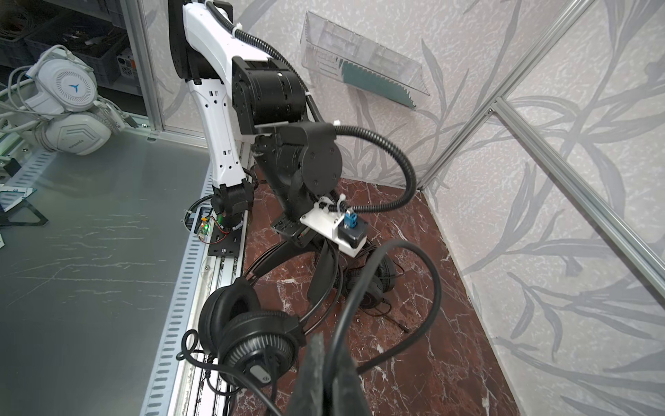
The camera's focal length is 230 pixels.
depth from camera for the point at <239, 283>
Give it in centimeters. Around 37.6 cm.
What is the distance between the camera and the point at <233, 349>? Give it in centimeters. Maybe 27.2 cm.
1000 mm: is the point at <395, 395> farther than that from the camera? No.
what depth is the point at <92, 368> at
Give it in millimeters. Roughly 394 mm from the viewpoint.
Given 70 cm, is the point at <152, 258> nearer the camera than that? Yes.
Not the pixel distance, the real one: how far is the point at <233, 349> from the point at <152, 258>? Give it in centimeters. Around 37.5 cm, point to point.
